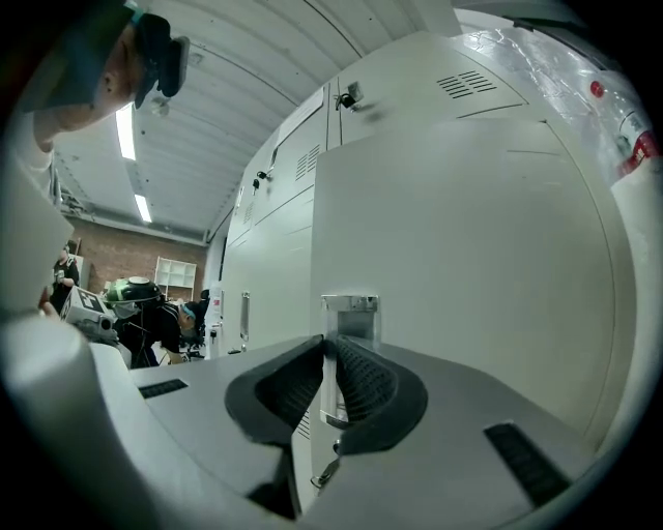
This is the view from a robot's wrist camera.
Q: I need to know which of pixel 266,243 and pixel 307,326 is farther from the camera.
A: pixel 266,243
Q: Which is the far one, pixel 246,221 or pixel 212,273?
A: pixel 212,273
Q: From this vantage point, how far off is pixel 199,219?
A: ~3.247 m
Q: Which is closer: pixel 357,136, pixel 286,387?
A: pixel 286,387
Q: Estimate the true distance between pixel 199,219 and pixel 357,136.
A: ~4.685 m
